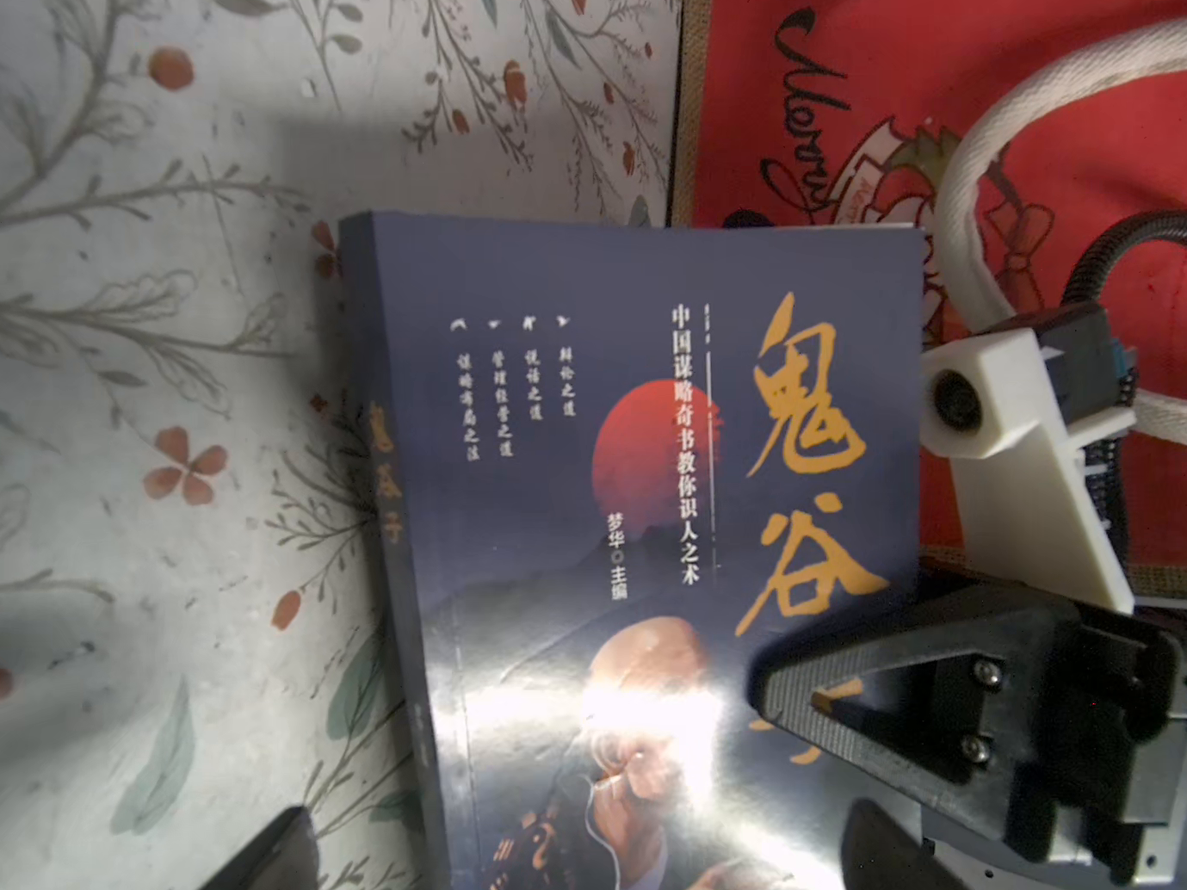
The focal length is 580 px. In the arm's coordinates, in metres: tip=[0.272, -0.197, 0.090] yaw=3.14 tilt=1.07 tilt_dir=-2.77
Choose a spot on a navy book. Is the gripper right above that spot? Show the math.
Navy book: pixel (641, 408)
Where the gripper would land: (295, 714)
Gap right in the image ~ 0.055 m
Gap up in the image ~ 0.064 m
Image right, in the arm's axes = (cos(yaw), sin(yaw)) = (cos(3.14), sin(3.14)) = (-1.000, 0.002)
Image up, in the arm's axes = (-sin(yaw), cos(yaw)) = (-0.002, -1.000)
Move = gap right * image right + gap up * image up = 0.055 * (-1.000, 0.002) + 0.064 * (-0.002, -1.000) = (-0.055, -0.064) m
Target = tip + move = (0.272, -0.197) + (-0.055, -0.064) = (0.217, -0.261) m
Length of the move = sqrt((-0.055)**2 + (-0.064)**2) = 0.084 m
Lined up (within 0.02 m)? 0.084 >= 0.02, so no
